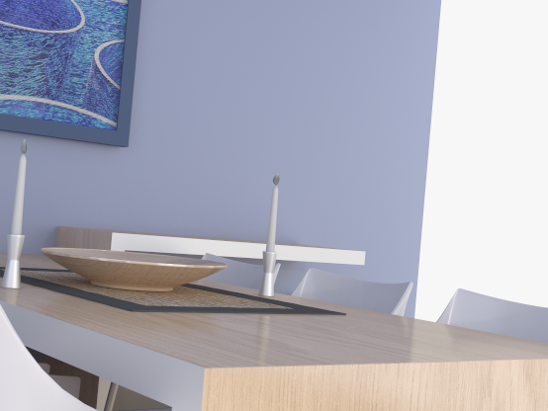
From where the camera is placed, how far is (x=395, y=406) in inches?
54.4

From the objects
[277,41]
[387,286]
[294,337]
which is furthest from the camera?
[277,41]

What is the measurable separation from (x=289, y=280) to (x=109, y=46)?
1471mm

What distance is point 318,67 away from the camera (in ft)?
14.4

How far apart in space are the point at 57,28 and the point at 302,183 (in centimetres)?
148

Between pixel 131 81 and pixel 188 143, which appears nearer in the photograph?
pixel 131 81

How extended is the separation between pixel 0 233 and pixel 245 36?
4.89 feet

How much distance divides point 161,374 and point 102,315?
42 cm

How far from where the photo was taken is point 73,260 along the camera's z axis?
82.4 inches

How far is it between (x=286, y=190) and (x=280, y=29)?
77cm

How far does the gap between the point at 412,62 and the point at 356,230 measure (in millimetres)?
982

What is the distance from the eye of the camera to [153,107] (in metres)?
3.79

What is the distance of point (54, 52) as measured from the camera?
3.41 meters

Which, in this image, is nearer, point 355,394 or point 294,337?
point 355,394

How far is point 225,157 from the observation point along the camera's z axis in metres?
4.04

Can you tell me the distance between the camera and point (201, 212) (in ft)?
13.0

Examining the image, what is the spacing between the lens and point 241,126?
4098 millimetres

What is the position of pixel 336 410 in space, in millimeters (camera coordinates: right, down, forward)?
(92, 302, 1303)

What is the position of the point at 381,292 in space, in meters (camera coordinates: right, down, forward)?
(0.32, 0.26, 2.67)

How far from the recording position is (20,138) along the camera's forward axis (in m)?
3.41

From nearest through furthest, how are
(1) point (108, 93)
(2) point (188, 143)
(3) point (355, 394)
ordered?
(3) point (355, 394) < (1) point (108, 93) < (2) point (188, 143)

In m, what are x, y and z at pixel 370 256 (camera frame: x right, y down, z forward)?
(0.50, 0.27, 4.66)

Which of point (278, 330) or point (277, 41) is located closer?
point (278, 330)
